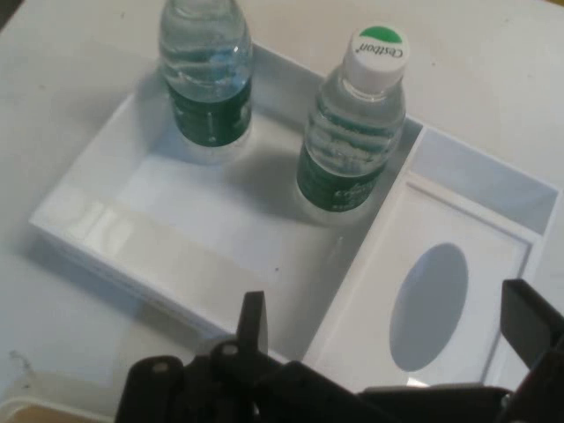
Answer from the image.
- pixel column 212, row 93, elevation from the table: 10 centimeters.
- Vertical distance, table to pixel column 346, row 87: 16 centimeters.
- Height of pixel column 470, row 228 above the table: 8 centimeters.
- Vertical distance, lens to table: 40 centimeters.
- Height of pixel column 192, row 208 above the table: 0 centimeters.
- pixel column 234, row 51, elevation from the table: 13 centimeters.
